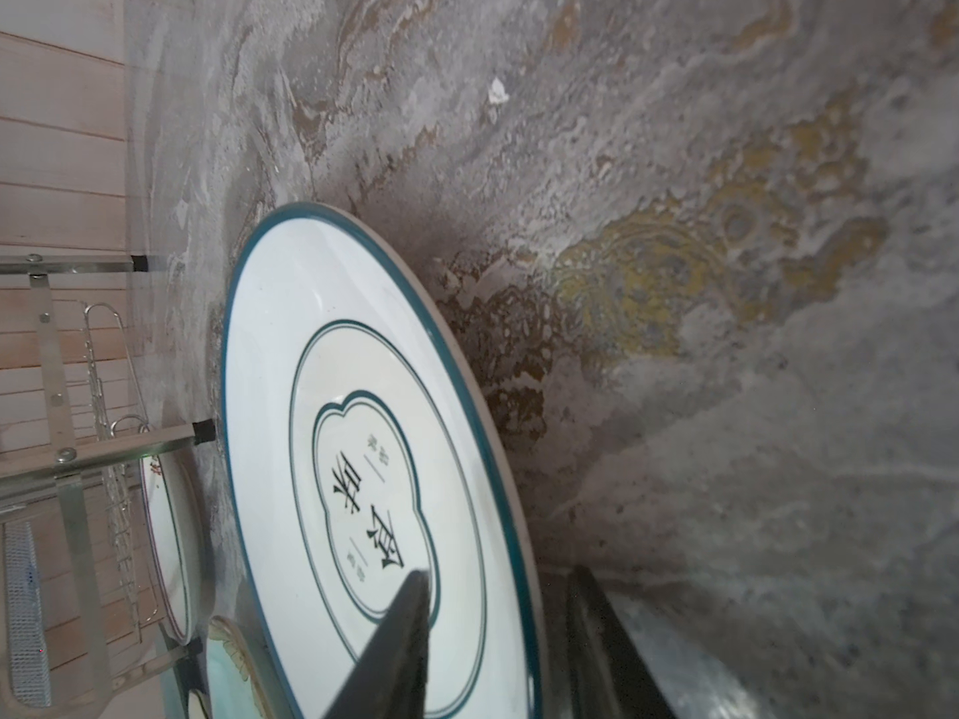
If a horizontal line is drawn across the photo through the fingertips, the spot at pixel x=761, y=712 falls below it.
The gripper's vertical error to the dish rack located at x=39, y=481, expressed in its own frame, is 110 millimetres down.
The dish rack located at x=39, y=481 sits 345 millimetres from the gripper's fingertips.
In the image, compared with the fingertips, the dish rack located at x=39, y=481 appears higher.
